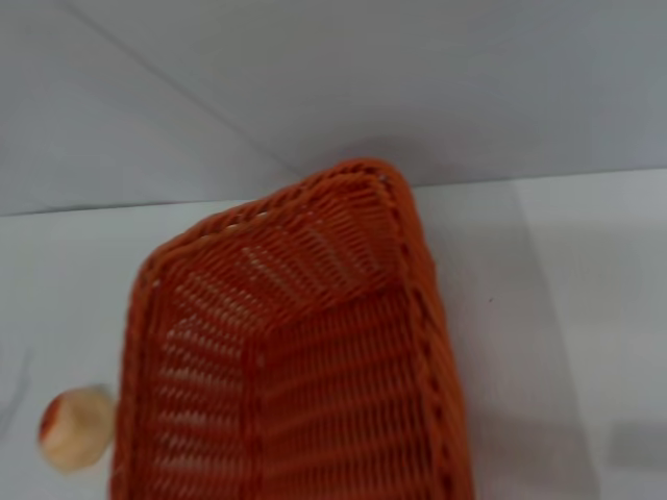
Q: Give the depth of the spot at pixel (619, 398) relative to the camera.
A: approximately 29.9 cm
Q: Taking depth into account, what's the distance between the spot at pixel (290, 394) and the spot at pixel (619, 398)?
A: approximately 19.9 cm
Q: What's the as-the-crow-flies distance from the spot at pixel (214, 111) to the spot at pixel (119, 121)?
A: approximately 8.5 cm
